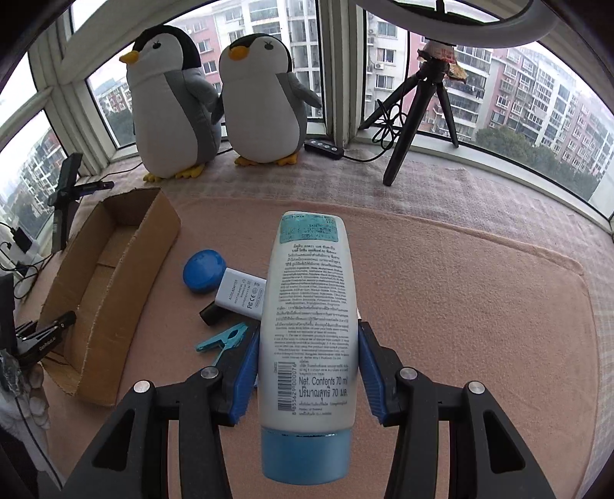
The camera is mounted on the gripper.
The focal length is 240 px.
(1) Checking: how far is the pink felt-covered counter at 461,292 from my camera right now? Answer in a sentence.
Solution: The camera is separated from the pink felt-covered counter at 461,292 by 8.3 inches.
(2) Say the depth of the round blue case at 203,271. Answer in a sentence.
Solution: The image puts the round blue case at 203,271 at a depth of 9.1 inches.
(3) Which is further off, the white lotion tube at 309,319 or the open cardboard box at 115,276? Answer in a sentence.
Solution: Between the white lotion tube at 309,319 and the open cardboard box at 115,276, the object deeper in the scene is the open cardboard box.
